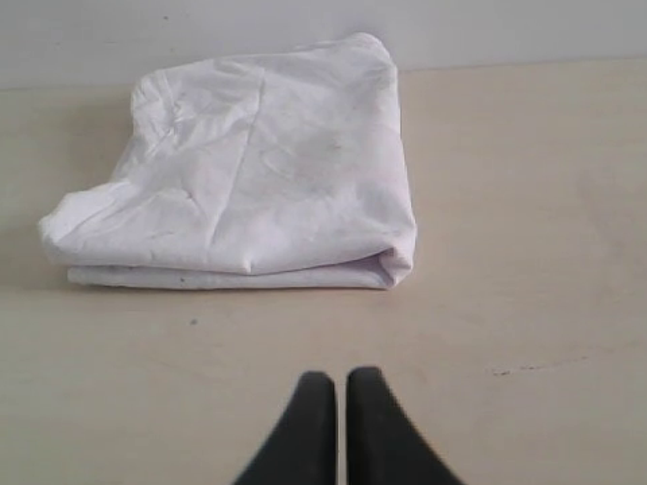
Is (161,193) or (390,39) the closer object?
(161,193)

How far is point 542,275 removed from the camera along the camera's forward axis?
39.4 centimetres

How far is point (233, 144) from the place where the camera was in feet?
1.659

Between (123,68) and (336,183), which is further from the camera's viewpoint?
(123,68)

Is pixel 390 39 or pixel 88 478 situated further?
pixel 390 39

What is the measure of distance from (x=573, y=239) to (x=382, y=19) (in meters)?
0.304

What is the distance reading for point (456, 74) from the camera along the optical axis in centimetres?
63.0

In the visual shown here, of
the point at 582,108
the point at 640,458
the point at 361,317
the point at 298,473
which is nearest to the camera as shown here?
the point at 298,473

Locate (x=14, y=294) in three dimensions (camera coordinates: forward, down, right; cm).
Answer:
(43.8, 3.4, -20.0)

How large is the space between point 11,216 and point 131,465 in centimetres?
27.3

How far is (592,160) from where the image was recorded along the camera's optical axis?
487mm

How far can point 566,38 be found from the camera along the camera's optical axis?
0.608 m

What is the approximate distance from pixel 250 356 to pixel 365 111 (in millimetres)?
230

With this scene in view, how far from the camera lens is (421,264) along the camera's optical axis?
414 mm

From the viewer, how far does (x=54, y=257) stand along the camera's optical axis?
41.6cm

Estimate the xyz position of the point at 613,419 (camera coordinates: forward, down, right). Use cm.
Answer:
(31.0, 8.3, 13.6)

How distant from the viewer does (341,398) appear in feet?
0.337

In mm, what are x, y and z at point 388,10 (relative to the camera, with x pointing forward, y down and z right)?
(611, -214, 60)

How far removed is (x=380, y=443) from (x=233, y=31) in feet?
1.988

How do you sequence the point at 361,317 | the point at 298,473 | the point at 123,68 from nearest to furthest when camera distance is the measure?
1. the point at 298,473
2. the point at 361,317
3. the point at 123,68

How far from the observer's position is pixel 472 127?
0.546 meters

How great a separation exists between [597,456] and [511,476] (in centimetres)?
4.0

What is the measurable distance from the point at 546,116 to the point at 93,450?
42.2 cm
